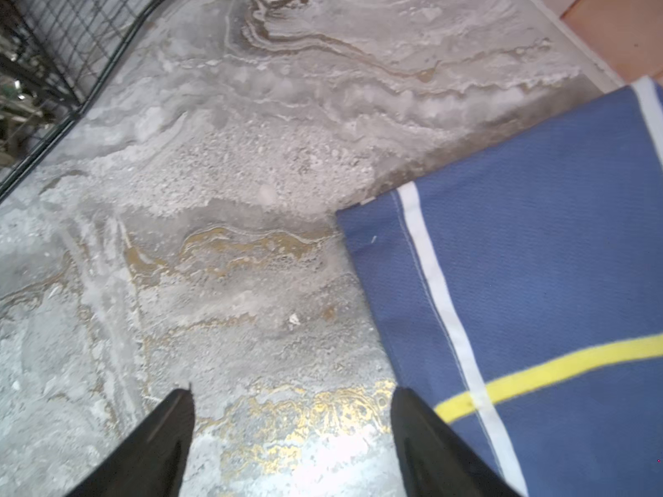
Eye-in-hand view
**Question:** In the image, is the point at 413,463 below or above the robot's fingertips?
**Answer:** Below.

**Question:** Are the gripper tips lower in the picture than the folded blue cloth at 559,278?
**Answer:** Yes.

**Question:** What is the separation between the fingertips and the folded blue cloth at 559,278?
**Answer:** 5.5 inches.

